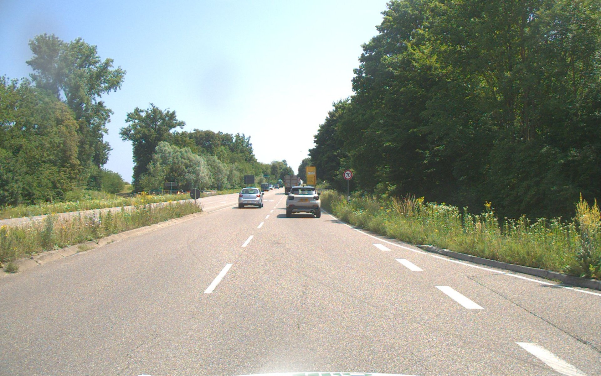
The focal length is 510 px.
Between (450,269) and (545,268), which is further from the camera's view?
(450,269)

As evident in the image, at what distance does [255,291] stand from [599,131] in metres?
14.8

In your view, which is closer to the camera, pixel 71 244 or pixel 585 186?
pixel 71 244

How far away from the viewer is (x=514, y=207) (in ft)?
66.7

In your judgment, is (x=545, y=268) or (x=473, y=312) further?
(x=545, y=268)

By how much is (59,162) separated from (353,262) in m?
68.3

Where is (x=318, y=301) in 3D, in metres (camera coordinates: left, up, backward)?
(-0.19, -1.55, -7.07)

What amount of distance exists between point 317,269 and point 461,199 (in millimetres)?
17419

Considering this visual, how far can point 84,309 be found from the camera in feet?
20.8

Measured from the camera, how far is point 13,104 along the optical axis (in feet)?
181

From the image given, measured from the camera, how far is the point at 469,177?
28.4 m

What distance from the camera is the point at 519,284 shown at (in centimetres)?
846

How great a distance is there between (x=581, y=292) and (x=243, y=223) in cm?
1543

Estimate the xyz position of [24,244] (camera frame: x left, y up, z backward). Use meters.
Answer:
(5.50, -1.11, -9.89)

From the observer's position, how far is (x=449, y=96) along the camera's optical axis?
24.4m

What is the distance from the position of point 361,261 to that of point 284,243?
3663 millimetres

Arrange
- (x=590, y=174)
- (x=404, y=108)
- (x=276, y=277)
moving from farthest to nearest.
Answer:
(x=404, y=108), (x=590, y=174), (x=276, y=277)

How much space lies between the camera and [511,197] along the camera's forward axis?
19.6m

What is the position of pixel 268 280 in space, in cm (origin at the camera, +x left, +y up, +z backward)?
(62, -152, -842)

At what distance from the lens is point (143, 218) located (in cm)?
1775

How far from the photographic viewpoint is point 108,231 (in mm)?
14049

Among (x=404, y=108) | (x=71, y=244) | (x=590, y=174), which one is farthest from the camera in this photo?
(x=404, y=108)

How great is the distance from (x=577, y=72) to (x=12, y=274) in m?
18.0
